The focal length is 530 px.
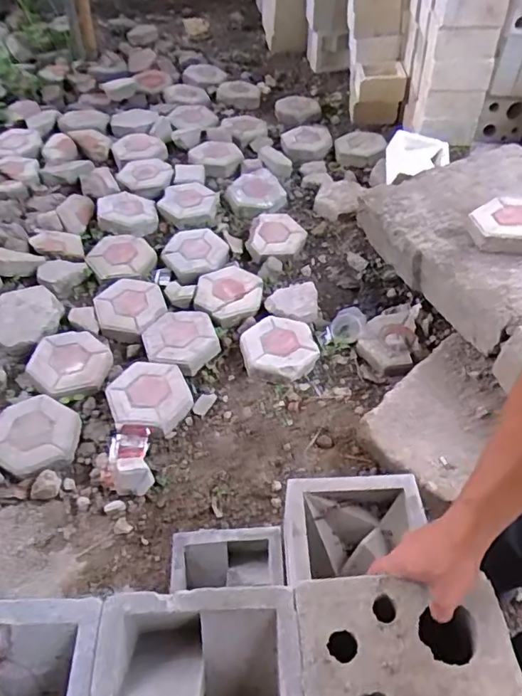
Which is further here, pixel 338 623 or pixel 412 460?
pixel 412 460

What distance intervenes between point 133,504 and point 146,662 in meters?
0.690

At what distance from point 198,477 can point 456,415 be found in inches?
24.39

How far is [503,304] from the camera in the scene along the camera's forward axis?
1236mm

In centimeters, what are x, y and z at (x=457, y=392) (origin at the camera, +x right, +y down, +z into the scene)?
(47.2, 10.7, 127.6)

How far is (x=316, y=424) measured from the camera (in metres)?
1.331

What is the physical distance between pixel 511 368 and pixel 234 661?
37.91 inches

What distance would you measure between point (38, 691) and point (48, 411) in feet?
2.767

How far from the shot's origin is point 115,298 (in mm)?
1539

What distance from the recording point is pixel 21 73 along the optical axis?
2026 mm

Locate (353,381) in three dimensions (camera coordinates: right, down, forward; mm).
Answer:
(252, 92, 1441)

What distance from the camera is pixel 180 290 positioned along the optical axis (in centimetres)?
157.6

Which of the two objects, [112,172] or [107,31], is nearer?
[112,172]

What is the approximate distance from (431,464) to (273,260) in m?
0.808

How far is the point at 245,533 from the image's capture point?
0.964 meters

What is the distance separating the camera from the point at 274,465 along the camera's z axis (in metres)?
1.268

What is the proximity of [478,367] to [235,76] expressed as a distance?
1.926m

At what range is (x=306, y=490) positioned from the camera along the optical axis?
0.812 m

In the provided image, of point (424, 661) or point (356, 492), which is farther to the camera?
point (356, 492)

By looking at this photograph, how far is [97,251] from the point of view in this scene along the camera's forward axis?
5.423 feet

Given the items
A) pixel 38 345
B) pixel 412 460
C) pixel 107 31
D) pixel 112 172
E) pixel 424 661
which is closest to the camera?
pixel 424 661

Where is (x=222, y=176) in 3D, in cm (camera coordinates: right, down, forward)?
(-14.0, -61.9, 192.4)

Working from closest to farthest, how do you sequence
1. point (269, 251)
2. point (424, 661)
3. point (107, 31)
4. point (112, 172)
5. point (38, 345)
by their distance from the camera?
1. point (424, 661)
2. point (38, 345)
3. point (269, 251)
4. point (112, 172)
5. point (107, 31)
